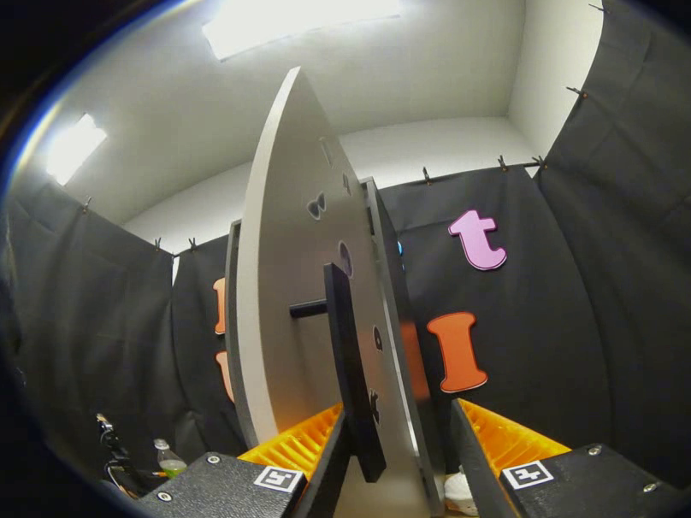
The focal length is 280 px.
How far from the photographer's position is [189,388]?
2.992 ft

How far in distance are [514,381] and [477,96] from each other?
2157 mm

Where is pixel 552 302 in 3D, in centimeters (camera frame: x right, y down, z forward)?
(57.0, 13.0, 60.1)

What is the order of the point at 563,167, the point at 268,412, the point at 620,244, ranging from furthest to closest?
the point at 563,167 > the point at 620,244 > the point at 268,412

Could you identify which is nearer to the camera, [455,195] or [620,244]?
[620,244]

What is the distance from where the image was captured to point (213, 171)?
7.871 feet

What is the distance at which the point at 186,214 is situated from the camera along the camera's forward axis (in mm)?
2354

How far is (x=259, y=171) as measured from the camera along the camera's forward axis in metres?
0.16

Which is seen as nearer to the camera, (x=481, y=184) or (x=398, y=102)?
(x=481, y=184)

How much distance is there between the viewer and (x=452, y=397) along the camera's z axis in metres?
0.60

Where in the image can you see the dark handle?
[353, 373]

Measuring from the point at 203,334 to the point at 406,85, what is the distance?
6.924ft

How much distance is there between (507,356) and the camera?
59.1cm

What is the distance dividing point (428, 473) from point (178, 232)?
2714 millimetres

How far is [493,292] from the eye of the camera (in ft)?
2.25

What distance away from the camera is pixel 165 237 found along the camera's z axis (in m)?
2.32

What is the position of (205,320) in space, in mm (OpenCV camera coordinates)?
(-620, 280, 1069)

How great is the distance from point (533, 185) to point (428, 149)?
1.17m
